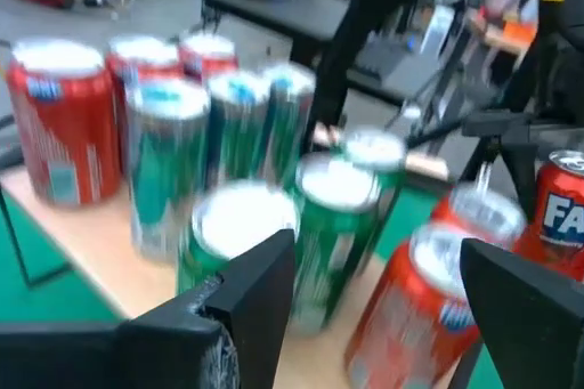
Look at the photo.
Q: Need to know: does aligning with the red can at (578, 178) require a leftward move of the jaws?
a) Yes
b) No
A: b
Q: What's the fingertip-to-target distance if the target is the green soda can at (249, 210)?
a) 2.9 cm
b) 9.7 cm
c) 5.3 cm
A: b
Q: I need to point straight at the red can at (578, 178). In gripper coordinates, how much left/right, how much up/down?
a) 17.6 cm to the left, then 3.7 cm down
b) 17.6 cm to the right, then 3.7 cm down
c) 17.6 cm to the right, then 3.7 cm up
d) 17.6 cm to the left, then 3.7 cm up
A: b
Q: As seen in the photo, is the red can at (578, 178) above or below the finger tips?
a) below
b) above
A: b
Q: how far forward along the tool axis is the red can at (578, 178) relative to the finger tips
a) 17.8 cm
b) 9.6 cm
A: a
